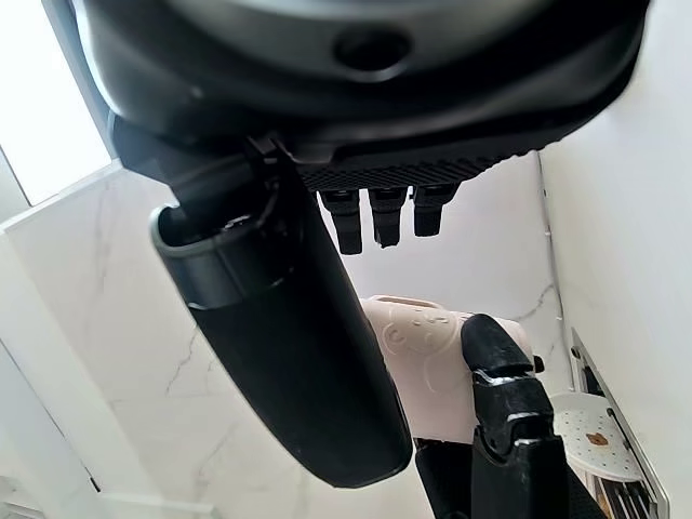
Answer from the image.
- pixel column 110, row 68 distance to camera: 49 mm
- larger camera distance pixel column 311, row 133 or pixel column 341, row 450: Pixel column 341, row 450
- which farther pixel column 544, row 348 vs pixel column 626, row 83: Pixel column 544, row 348
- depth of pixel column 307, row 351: 77 mm
